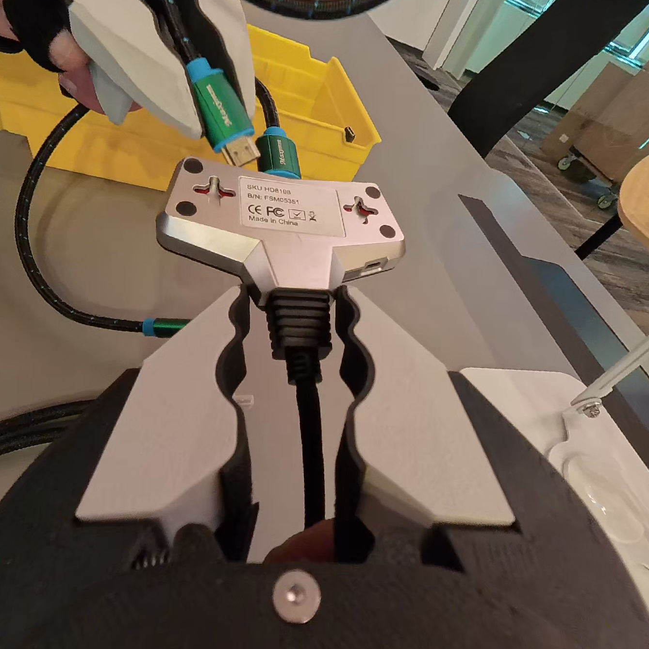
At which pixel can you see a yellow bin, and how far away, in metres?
[312, 104], 0.495 metres

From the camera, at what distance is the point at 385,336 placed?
4.19 inches

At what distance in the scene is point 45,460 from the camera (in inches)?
2.63

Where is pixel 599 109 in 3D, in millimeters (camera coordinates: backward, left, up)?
(-3477, -2274, 1793)

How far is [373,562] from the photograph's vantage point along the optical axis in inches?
2.24

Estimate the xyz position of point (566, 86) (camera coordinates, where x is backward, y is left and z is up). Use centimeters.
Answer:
(-452.9, -261.9, 260.4)

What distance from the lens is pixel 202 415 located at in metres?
0.078

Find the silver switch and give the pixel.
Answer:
[282,224]

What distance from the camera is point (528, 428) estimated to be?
0.331m

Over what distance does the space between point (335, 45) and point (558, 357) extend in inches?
36.20

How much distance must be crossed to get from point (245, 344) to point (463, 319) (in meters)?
0.231

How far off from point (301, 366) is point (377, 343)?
0.121 ft

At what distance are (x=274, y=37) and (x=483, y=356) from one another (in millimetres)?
408

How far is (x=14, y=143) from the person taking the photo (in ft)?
1.035

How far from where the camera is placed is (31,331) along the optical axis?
22.2cm

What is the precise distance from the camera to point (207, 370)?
3.55 inches

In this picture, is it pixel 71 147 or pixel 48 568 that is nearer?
pixel 48 568

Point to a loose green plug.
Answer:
(166, 325)
